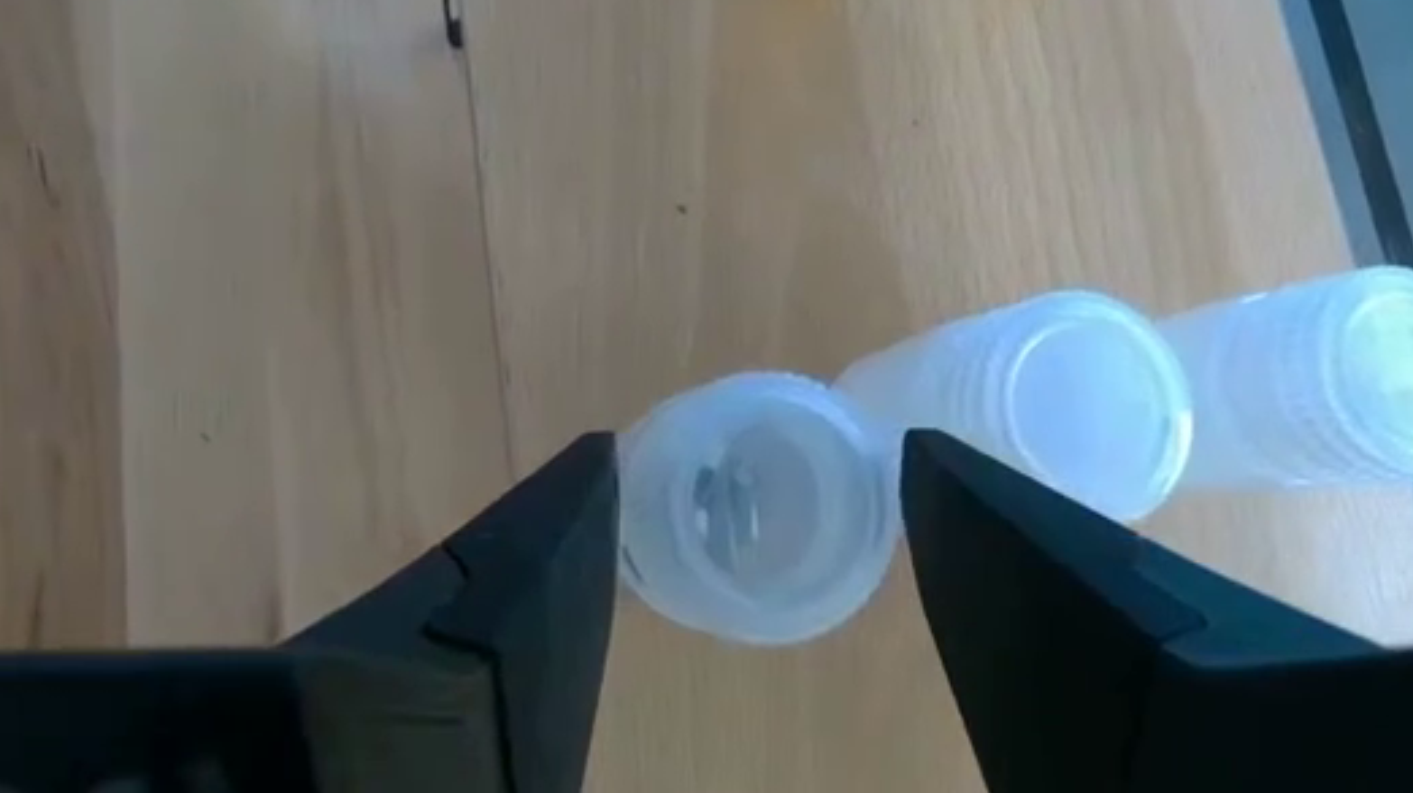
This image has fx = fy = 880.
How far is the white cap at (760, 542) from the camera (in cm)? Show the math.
Physical span ~ 3.3 cm
Opposite edges: (760, 374), (760, 642)
Apparent span = 642 - 374 = 268 px
Distance from the camera = focal length * physical span / apparent span = 880 * 3.3 / 268 = 10.8 cm
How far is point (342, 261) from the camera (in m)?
0.299
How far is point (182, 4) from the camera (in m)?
0.304
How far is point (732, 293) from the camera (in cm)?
17.1
